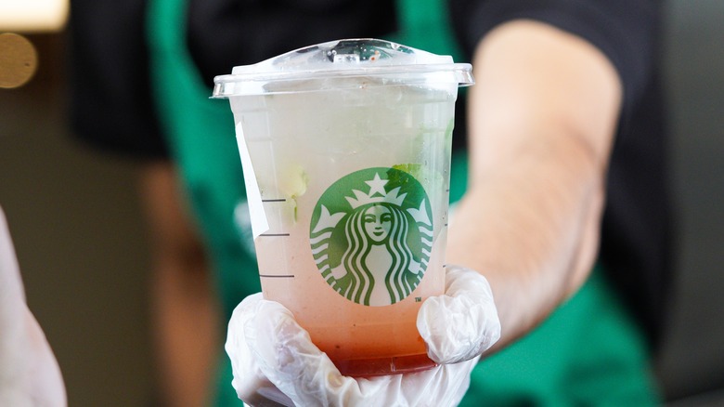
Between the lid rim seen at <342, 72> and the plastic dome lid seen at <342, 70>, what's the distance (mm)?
1 mm.
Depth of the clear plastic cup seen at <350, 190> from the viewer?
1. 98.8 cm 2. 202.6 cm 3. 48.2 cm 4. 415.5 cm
3. 48.2 cm
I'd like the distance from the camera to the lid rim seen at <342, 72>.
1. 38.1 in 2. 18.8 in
2. 18.8 in
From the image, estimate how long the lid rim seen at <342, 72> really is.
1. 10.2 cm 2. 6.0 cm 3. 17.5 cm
1. 10.2 cm
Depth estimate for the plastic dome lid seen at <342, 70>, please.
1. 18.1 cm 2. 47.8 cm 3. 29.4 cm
2. 47.8 cm
